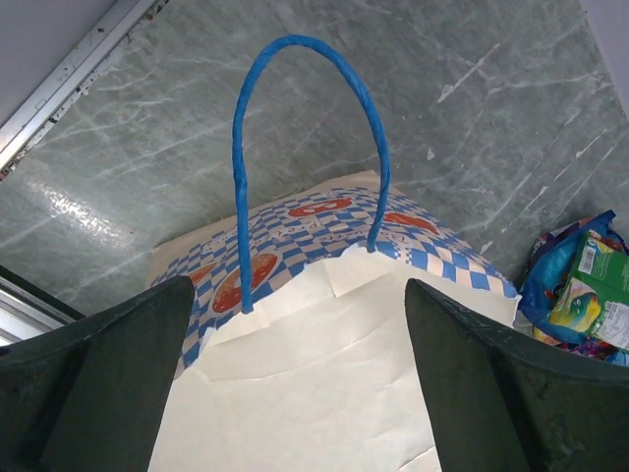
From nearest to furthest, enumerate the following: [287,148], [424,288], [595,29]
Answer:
[424,288]
[287,148]
[595,29]

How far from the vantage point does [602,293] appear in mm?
530

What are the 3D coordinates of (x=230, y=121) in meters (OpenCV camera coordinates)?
(-0.091, -0.129, 0.421)

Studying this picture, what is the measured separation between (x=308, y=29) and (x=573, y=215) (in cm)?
49.9

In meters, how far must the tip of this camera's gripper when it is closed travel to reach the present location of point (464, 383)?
0.070

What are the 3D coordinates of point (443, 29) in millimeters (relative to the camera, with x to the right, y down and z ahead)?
(154, -249, 452)

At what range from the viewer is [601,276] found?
20.88 inches

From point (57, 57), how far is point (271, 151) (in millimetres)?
223

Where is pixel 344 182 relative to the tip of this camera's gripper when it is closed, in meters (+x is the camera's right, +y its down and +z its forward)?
(0.034, -0.084, 0.292)

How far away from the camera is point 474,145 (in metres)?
0.514

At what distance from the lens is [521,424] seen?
0.066 m

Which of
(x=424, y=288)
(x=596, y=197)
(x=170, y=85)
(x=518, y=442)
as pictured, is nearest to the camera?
(x=518, y=442)

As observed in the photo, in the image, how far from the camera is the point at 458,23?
454 mm

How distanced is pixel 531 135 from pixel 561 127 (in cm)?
5.3

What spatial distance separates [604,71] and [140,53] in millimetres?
603

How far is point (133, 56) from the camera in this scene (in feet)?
1.236

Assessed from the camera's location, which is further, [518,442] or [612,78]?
[612,78]

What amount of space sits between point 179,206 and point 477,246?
1.383 ft

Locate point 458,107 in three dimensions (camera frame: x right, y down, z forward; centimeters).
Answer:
(18.6, -16.8, 49.0)

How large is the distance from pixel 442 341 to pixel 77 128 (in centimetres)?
41.4

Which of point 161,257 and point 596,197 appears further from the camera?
point 596,197

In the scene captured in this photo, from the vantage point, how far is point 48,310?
43.1 cm

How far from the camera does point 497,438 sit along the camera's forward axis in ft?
0.247

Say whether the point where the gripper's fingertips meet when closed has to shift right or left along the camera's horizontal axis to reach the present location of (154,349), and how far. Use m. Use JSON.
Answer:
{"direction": "left", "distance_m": 0.049}

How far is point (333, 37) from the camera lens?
421 millimetres

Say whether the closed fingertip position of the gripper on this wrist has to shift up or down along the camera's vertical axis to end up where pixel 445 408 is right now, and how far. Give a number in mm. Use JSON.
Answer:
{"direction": "down", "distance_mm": 27}

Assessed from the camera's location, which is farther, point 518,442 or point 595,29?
point 595,29
